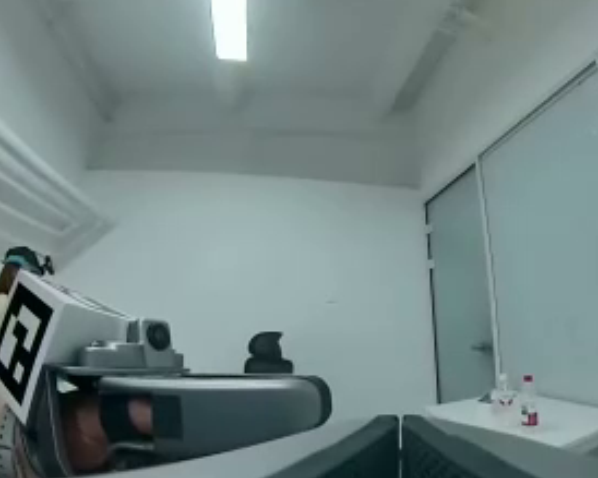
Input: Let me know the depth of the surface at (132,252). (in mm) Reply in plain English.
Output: The surface at (132,252) has a depth from the camera of 2718mm.
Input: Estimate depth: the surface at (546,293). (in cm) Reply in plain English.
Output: Seen from the camera, the surface at (546,293) lies at a depth of 134.6cm.
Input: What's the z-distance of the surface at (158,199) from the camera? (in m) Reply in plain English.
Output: Measured from the camera, the surface at (158,199) is 2.844m away.
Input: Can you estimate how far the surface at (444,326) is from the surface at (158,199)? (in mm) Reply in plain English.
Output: The distance from the surface at (158,199) to the surface at (444,326) is 2612mm.
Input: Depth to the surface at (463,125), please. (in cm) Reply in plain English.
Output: Seen from the camera, the surface at (463,125) lies at a depth of 222.9cm.
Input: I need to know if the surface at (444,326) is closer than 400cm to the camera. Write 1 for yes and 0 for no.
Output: 1
